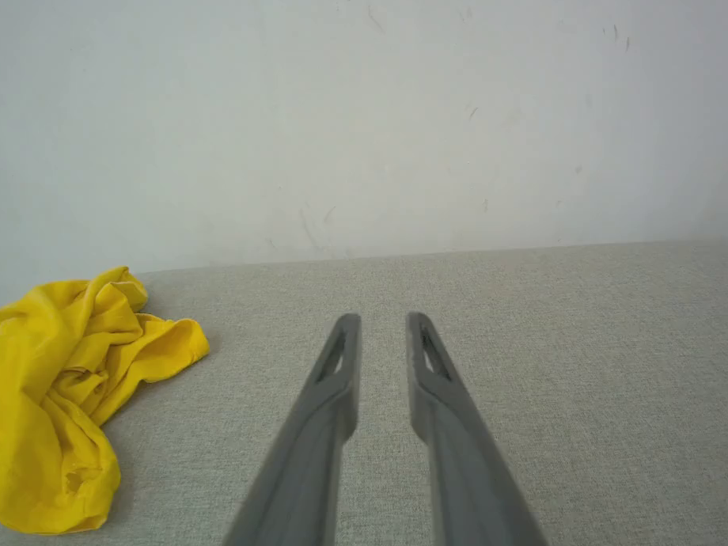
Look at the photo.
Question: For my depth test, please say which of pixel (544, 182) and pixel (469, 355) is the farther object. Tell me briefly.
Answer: Pixel (544, 182).

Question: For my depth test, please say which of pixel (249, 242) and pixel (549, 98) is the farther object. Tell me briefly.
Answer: Pixel (249, 242).

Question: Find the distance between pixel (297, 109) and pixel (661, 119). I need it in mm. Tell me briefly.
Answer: About 468 mm apart.

